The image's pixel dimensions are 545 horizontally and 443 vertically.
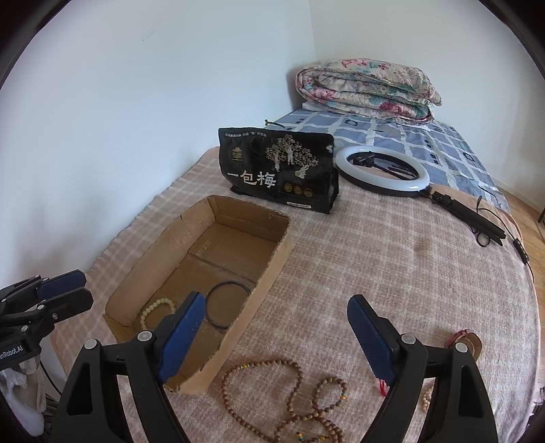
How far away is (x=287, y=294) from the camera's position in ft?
0.902

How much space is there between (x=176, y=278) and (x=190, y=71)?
0.568 meters

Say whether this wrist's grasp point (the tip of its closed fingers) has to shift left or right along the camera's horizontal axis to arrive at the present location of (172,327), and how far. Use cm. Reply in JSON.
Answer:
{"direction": "left", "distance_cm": 4.6}

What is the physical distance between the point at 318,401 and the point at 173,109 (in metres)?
0.678

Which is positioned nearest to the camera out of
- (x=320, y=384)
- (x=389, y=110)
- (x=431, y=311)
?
(x=320, y=384)

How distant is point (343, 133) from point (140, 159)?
0.678 metres

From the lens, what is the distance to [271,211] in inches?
11.62

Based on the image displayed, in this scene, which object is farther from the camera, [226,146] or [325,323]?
[226,146]

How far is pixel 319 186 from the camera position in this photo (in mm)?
338

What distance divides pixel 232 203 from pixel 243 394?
0.276m

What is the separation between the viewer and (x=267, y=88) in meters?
0.769

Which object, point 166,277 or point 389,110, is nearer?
point 166,277

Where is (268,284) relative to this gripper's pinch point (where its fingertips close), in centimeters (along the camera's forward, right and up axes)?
(12.9, -0.9, -2.3)

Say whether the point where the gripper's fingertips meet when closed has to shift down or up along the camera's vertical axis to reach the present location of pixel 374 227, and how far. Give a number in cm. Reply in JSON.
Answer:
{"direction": "up", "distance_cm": 5.3}

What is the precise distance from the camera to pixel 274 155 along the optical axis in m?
0.352

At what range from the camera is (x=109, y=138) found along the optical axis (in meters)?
0.323

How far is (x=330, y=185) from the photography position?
32.9 centimetres

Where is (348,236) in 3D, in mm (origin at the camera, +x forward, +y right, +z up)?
(331, 122, 1)

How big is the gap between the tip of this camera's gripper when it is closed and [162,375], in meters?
0.085

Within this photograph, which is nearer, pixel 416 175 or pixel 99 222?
pixel 99 222

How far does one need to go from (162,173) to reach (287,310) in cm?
48.2

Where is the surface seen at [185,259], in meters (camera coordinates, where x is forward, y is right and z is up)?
(0.329, -0.150, -0.038)

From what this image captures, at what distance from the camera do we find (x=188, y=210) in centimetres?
32.4

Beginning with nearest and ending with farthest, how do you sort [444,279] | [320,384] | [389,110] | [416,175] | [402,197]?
[320,384] < [444,279] < [402,197] < [416,175] < [389,110]

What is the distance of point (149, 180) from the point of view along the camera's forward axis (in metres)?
0.465

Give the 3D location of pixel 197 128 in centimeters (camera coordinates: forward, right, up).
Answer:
(54.9, -23.4, 33.0)

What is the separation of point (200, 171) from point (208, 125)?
177mm
